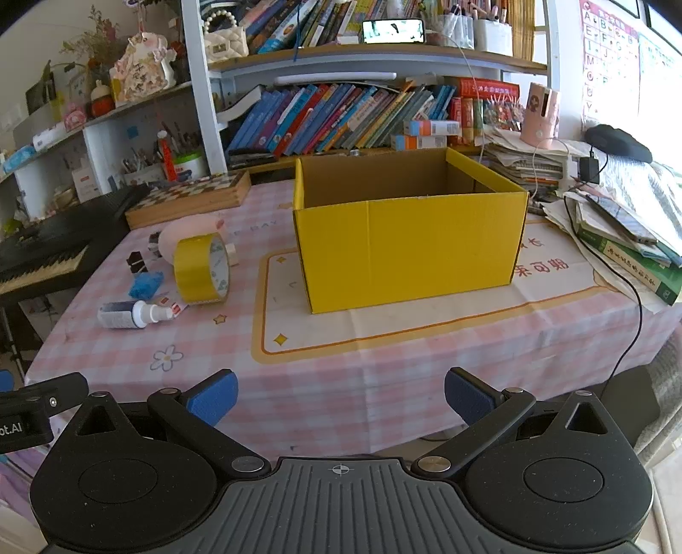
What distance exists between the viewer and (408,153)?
44.5 cm

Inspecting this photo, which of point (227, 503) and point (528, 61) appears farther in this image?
point (528, 61)

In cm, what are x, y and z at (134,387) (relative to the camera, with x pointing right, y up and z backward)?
(-21.9, -9.8, -27.3)

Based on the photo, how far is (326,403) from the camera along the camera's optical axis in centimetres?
30.2

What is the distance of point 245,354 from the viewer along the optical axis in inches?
11.74

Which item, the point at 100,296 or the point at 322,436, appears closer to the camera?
the point at 322,436

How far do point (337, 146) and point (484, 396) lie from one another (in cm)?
82.8

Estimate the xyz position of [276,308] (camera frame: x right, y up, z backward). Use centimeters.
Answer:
(-7.4, -1.6, -35.1)

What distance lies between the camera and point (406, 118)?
30.04 inches

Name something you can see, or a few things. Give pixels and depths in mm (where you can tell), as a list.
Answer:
- yellow tape roll (201,267): 313 mm
- open yellow cardboard box (408,252): 305 mm
- black cable (641,313)
- white spray bottle (127,315): 319 mm
- pink plush pig (188,232)
- black binder clip (136,261): 419 mm

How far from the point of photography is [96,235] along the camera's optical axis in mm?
557

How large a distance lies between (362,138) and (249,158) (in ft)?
1.003

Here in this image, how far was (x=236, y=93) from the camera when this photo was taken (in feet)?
2.710

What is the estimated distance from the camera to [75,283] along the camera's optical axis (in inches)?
19.37

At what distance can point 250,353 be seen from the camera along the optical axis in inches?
11.82

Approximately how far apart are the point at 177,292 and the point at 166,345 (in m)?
0.103

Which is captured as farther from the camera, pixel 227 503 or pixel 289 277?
pixel 289 277

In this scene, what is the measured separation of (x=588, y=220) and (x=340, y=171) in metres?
0.405
